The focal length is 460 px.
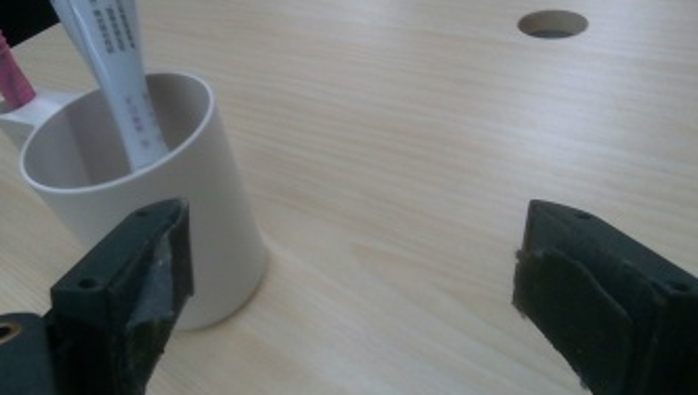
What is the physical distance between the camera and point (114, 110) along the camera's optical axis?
0.533ft

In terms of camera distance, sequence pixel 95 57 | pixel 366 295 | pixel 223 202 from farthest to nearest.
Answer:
pixel 366 295 > pixel 223 202 > pixel 95 57

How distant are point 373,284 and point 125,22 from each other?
5.98 inches

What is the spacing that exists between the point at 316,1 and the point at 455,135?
0.263 m

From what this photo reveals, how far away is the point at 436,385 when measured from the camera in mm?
182

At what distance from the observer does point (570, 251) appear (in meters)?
0.086

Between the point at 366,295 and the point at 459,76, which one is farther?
the point at 459,76

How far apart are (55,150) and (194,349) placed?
0.106 metres

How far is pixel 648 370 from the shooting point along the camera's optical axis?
0.229 feet

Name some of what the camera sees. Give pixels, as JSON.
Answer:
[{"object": "cup", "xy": [144, 198]}]

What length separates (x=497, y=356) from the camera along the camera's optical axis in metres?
0.188

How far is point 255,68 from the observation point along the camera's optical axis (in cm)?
38.2

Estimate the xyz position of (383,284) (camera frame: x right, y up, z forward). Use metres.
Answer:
(0.016, -0.041, 0.217)

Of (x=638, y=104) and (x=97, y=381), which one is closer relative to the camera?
(x=97, y=381)

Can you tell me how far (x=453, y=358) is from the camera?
18.9 cm

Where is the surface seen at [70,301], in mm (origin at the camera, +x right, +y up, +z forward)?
(-39, -15, 61)

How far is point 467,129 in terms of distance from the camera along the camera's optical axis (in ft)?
0.948

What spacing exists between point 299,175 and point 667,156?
198mm
